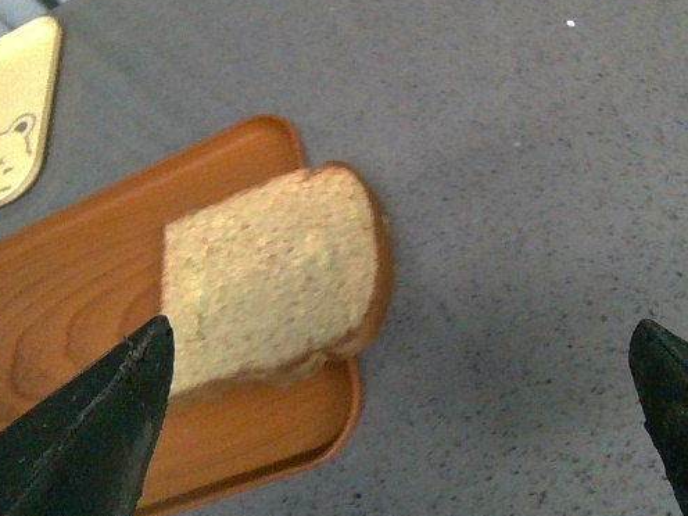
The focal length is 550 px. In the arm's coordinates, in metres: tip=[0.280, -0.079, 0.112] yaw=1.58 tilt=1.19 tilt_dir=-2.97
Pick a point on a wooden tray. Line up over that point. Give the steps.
Wooden tray: at (40, 301)
Going straight down, the gripper lands at: (523, 494)
Gap right in the picture ≈ -0.304 m
Gap up in the picture ≈ 0.131 m
Picture right, in the arm's axes = (cos(yaw), sin(yaw)) = (cos(1.58), sin(1.58)) = (-0.009, 1.000)
Picture up, in the arm's axes = (-sin(yaw), cos(yaw)) = (-1.000, -0.009)
Move = gap right × picture right + gap up × picture up = -0.304 × (-0.009, 1.000) + 0.131 × (-1.000, -0.009) = (-0.128, -0.305) m
New position = tip + move = (0.280, -0.079) + (-0.128, -0.305) = (0.152, -0.384) m
Length of the move = √((-0.128)² + (-0.305)²) = 0.331 m
Lined up already (within 0.02 m)? 0.331 ≥ 0.02, so no
